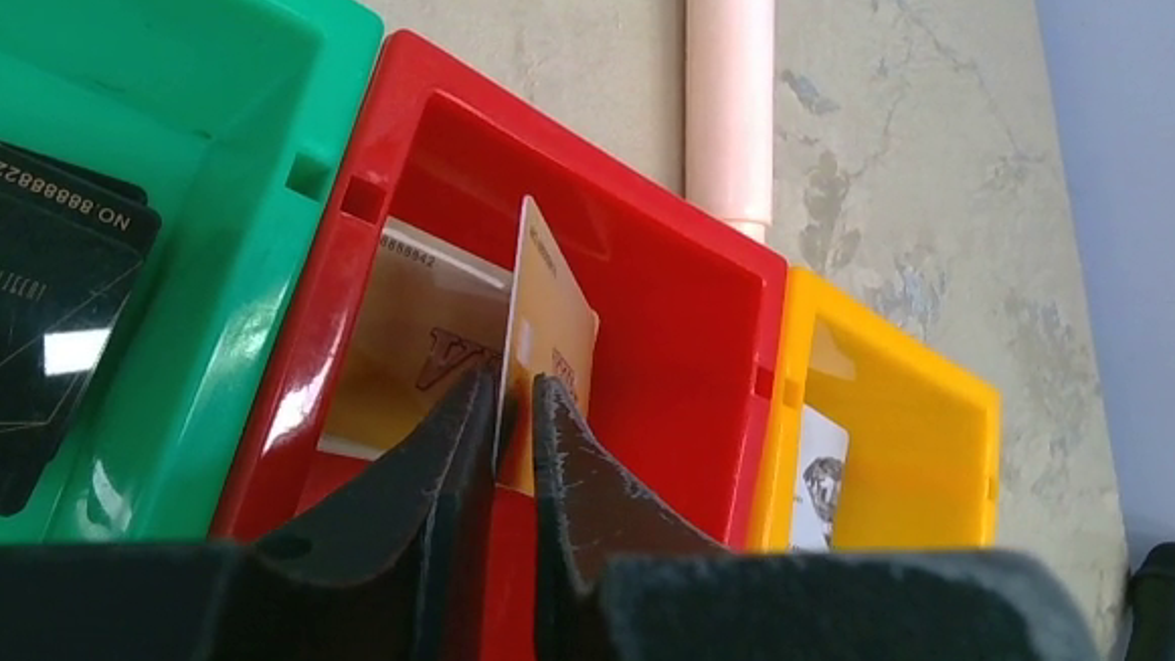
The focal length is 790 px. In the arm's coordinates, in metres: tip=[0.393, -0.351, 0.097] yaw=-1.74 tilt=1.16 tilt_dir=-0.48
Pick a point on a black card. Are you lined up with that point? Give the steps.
Black card: at (7, 296)
Where the gripper would land if it went straight down: (511, 391)
Error right in the picture ≈ -0.080 m
Error up in the picture ≈ 0.017 m
Picture right, in the arm's axes = (cos(yaw), sin(yaw)) = (cos(-1.74), sin(-1.74)) = (-0.168, -0.986)
Picture up, in the arm's axes = (-sin(yaw), cos(yaw)) = (0.986, -0.168)
Move = error right · picture right + error up · picture up = -0.080 · (-0.168, -0.986) + 0.017 · (0.986, -0.168) = (0.030, 0.076) m
Goal = tip + move = (0.393, -0.351) + (0.030, 0.076) = (0.423, -0.275) m
Length of the move = √(0.030² + 0.076²) = 0.082 m
Lined up (within 0.02 m)? 0.082 ≥ 0.02, so no
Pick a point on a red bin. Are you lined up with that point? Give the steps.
Red bin: at (684, 316)
Where the gripper would land if it went straight down: (511, 391)
Error right in the picture ≈ 0.070 m
Error up in the picture ≈ 0.024 m
Picture right, in the arm's axes = (cos(yaw), sin(yaw)) = (cos(-1.74), sin(-1.74)) = (-0.168, -0.986)
Picture up, in the arm's axes = (-sin(yaw), cos(yaw)) = (0.986, -0.168)
Move = error right · picture right + error up · picture up = 0.070 · (-0.168, -0.986) + 0.024 · (0.986, -0.168) = (0.012, -0.073) m
Goal = tip + move = (0.393, -0.351) + (0.012, -0.073) = (0.405, -0.424) m
Length of the move = √(0.012² + (-0.073)²) = 0.074 m
Lined up (within 0.02 m)? 0.074 ≥ 0.02, so no
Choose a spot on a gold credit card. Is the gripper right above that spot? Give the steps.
Gold credit card: at (553, 326)
Where the gripper would land if it went straight down: (511, 391)
Error right in the picture ≈ 0.022 m
Error up in the picture ≈ 0.016 m
Picture right, in the arm's axes = (cos(yaw), sin(yaw)) = (cos(-1.74), sin(-1.74)) = (-0.168, -0.986)
Picture up, in the arm's axes = (-sin(yaw), cos(yaw)) = (0.986, -0.168)
Move = error right · picture right + error up · picture up = 0.022 · (-0.168, -0.986) + 0.016 · (0.986, -0.168) = (0.012, -0.024) m
Goal = tip + move = (0.393, -0.351) + (0.012, -0.024) = (0.405, -0.375) m
Length of the move = √(0.012² + (-0.024)²) = 0.027 m
Lined up (within 0.02 m)? 0.027 ≥ 0.02, so no
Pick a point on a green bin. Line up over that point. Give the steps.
Green bin: at (118, 33)
Where the gripper would land if it went straight down: (511, 391)
Error right in the picture ≈ -0.069 m
Error up in the picture ≈ 0.068 m
Picture right, in the arm's axes = (cos(yaw), sin(yaw)) = (cos(-1.74), sin(-1.74)) = (-0.168, -0.986)
Picture up, in the arm's axes = (-sin(yaw), cos(yaw)) = (0.986, -0.168)
Move = error right · picture right + error up · picture up = -0.069 · (-0.168, -0.986) + 0.068 · (0.986, -0.168) = (0.079, 0.057) m
Goal = tip + move = (0.393, -0.351) + (0.079, 0.057) = (0.472, -0.294) m
Length of the move = √(0.079² + 0.057²) = 0.097 m
Lined up before the move (within 0.02 m)? 0.097 ≥ 0.02, so no
